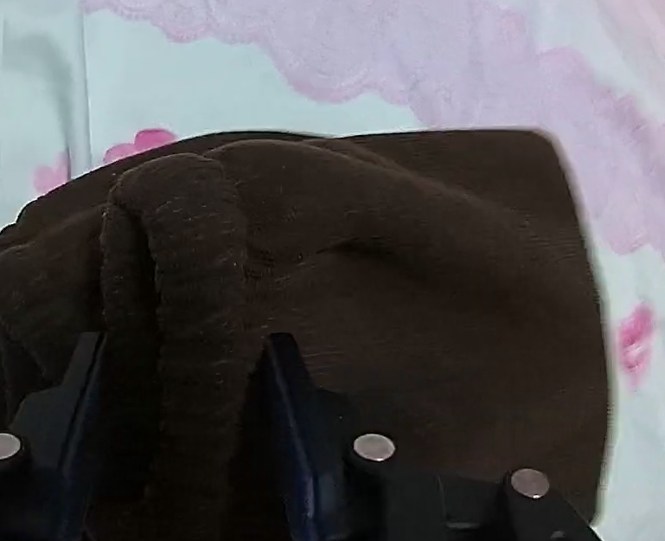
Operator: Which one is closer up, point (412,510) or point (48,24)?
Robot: Point (412,510).
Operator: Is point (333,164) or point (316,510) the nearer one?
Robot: Point (316,510).
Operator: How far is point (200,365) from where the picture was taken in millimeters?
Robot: 98 mm.
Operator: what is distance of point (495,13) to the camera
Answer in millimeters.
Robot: 334 mm.
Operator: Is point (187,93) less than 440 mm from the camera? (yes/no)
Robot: Yes.
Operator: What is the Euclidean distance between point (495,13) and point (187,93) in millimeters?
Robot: 233 mm.
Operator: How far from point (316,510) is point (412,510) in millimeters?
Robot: 14 mm.
